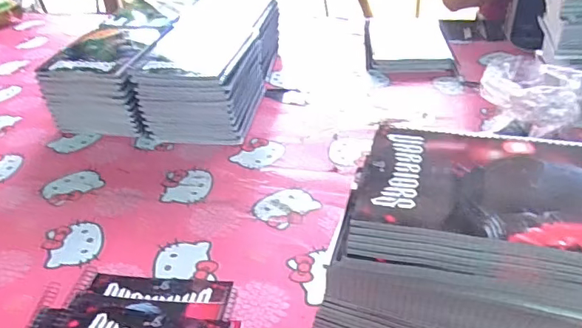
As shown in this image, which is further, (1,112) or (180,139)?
(1,112)

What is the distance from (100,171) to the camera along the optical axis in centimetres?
75.3

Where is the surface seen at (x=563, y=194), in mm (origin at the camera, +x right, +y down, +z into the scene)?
(214, 24, 391)

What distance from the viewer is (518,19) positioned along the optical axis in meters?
1.027

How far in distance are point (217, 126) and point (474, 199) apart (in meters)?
0.486

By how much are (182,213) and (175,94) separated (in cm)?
21.7

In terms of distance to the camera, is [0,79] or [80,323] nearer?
[80,323]

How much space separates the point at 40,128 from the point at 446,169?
2.425ft

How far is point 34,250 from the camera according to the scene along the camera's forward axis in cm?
61.9

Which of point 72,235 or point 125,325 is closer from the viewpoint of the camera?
point 125,325

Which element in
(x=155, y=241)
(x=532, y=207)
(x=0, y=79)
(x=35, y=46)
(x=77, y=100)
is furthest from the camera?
(x=35, y=46)

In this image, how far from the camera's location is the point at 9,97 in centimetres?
99.0

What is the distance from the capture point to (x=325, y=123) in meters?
0.837

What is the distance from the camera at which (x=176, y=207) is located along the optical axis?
67.1 centimetres

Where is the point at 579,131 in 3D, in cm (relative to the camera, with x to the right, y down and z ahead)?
(44.7, -5.0, 77.2)

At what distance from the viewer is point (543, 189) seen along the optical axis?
1.301 feet

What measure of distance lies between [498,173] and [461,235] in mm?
85

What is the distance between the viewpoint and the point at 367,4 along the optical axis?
70.70 inches

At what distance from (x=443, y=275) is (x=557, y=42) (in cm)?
52.5

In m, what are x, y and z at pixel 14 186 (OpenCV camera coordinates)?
(-0.419, 0.034, 0.744)

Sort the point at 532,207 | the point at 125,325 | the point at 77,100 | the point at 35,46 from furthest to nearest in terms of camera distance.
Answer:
the point at 35,46 > the point at 77,100 > the point at 125,325 > the point at 532,207

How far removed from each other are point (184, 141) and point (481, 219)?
548 mm

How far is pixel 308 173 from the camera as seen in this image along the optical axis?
721 mm
